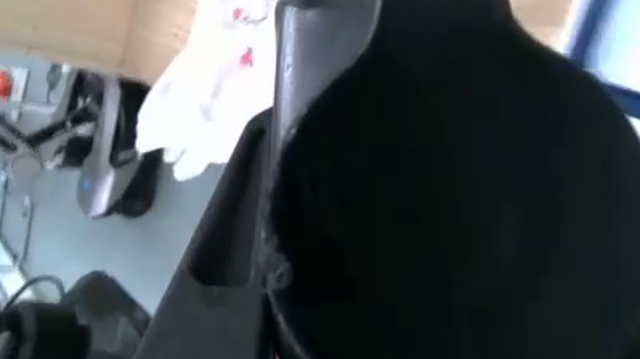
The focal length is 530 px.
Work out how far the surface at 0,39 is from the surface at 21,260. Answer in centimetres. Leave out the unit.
235.7
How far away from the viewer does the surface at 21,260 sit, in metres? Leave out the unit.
2.580
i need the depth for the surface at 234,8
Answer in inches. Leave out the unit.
15.7
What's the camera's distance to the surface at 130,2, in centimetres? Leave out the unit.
64.2
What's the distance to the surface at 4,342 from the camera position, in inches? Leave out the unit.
20.0
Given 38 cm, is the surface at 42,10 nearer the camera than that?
No
